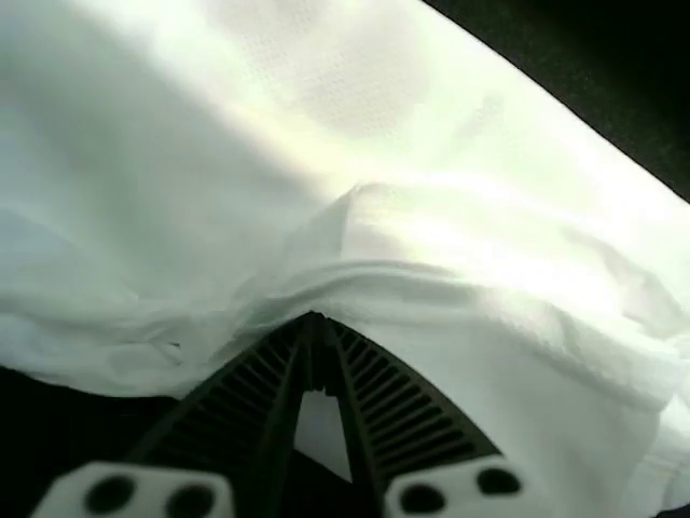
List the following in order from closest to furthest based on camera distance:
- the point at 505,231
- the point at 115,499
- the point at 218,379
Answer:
1. the point at 115,499
2. the point at 218,379
3. the point at 505,231

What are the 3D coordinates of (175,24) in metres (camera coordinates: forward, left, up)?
(0.129, 0.043, 0.060)

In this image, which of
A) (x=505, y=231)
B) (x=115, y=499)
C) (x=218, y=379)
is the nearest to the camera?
(x=115, y=499)

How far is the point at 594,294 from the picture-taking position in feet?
0.467

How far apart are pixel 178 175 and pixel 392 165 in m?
0.060

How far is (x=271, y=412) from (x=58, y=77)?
4.03 inches

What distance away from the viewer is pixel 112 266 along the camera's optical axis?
139 mm

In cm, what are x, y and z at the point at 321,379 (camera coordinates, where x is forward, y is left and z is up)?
(12.5, 0.5, -3.2)

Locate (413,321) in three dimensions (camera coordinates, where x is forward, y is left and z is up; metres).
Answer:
(0.139, -0.021, -0.019)

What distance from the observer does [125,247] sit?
139 millimetres

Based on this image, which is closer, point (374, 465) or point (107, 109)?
point (374, 465)

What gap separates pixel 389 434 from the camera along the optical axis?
9.1cm

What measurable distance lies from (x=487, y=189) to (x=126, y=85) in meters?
0.101

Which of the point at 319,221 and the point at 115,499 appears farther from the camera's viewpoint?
the point at 319,221

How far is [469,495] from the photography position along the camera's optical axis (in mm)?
74

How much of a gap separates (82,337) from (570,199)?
142 mm

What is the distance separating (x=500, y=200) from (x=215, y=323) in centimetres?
8.8

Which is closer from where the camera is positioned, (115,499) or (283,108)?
(115,499)

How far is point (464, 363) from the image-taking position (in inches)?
5.62

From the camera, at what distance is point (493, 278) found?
13.9cm

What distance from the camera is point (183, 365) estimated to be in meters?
0.140

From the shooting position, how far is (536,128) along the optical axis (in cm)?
13.4
